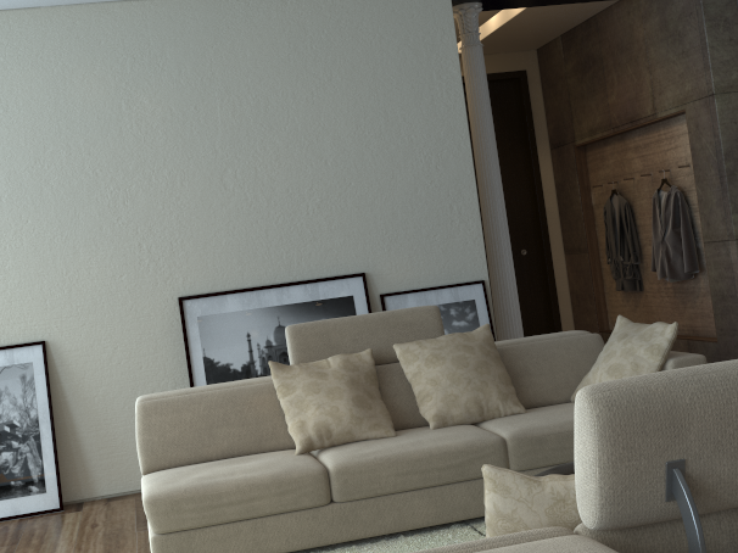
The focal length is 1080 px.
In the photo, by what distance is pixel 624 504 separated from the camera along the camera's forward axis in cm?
189

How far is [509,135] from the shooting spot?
10.3m

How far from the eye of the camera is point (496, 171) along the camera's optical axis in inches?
296

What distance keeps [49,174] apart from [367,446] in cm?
286

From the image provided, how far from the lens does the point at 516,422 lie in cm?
498

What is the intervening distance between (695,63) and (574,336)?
300cm

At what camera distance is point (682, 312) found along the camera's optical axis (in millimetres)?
8488

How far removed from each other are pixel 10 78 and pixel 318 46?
190 cm

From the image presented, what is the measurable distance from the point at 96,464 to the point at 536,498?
194 inches

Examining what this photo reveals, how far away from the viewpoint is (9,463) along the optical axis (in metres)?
6.26

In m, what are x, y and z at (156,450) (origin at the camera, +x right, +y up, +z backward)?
(-0.97, -0.79, -4.93)

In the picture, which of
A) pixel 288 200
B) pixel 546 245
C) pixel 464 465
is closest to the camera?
pixel 464 465

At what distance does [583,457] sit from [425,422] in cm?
333

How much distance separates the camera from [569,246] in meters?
10.2

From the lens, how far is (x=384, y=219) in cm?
691

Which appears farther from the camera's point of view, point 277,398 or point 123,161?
point 123,161

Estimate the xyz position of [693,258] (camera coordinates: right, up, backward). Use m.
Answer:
(2.39, 0.13, -8.03)

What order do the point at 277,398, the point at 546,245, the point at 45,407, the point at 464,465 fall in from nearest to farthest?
1. the point at 464,465
2. the point at 277,398
3. the point at 45,407
4. the point at 546,245

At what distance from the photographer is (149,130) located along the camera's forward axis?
659 centimetres

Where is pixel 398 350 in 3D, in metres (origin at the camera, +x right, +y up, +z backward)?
(0.14, -0.36, -5.25)

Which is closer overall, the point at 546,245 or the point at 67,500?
the point at 67,500

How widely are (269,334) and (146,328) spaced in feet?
2.46

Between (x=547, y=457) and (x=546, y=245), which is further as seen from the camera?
(x=546, y=245)
